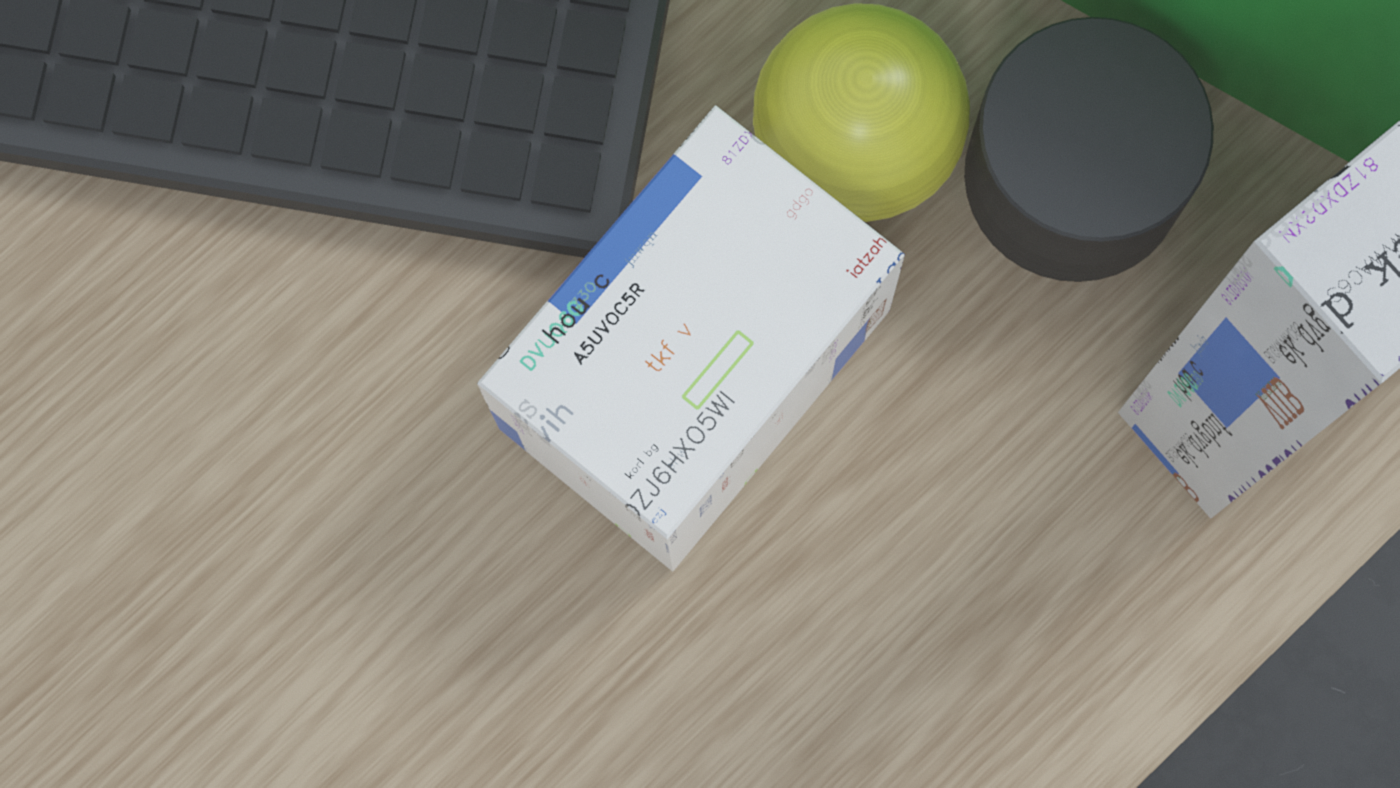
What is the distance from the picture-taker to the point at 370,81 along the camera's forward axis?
0.677m

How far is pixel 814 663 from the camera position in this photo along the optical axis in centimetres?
66.2

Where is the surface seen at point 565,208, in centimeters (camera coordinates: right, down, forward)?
(-3.6, -4.9, 67.2)

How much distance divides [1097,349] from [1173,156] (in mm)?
62

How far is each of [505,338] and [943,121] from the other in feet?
0.433

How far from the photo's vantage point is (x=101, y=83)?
26.68 inches

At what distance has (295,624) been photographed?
2.184ft

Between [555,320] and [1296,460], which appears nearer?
[555,320]

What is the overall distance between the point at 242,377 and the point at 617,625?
0.121 m

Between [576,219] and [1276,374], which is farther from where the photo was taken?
[576,219]

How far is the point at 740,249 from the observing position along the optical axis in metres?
0.620

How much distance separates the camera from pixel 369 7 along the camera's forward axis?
681 mm

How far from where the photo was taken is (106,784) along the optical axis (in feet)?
2.158

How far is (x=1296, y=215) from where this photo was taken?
1.636 ft

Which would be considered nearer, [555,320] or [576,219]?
[555,320]

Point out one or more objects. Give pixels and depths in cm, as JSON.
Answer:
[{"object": "ball", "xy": [865, 107], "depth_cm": 63.3}, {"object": "cylinder", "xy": [1087, 148], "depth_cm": 64.3}]

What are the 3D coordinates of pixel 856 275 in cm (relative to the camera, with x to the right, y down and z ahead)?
(3.8, -2.9, 61.8)

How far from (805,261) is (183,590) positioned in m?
0.189
